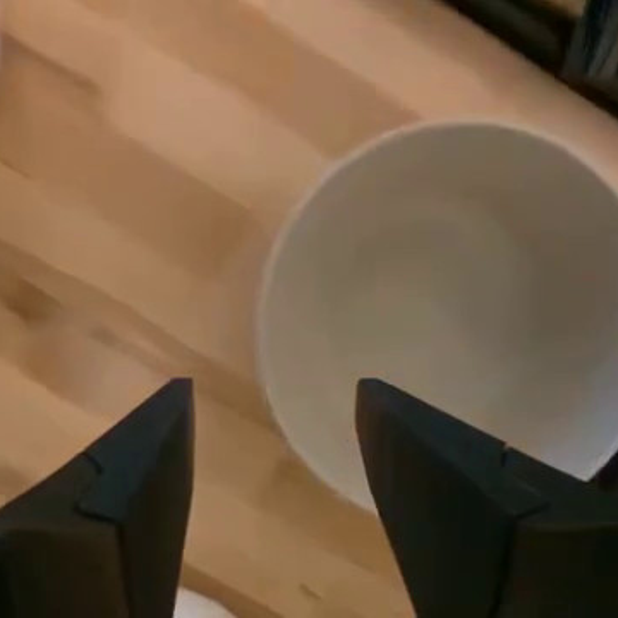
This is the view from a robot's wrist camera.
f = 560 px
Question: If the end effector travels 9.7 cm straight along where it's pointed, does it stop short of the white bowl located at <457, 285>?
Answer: Yes.

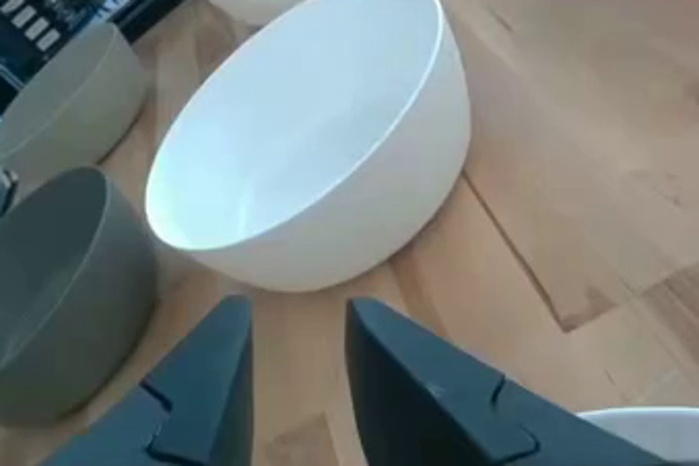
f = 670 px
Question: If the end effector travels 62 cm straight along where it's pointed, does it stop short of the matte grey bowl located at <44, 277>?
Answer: No.

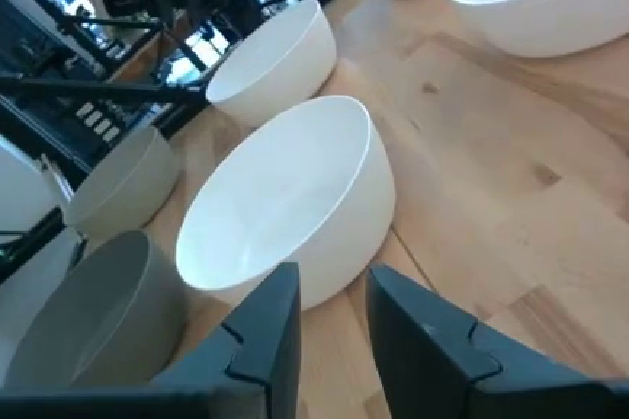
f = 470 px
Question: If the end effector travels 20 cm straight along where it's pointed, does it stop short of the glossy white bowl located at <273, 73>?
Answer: Yes.

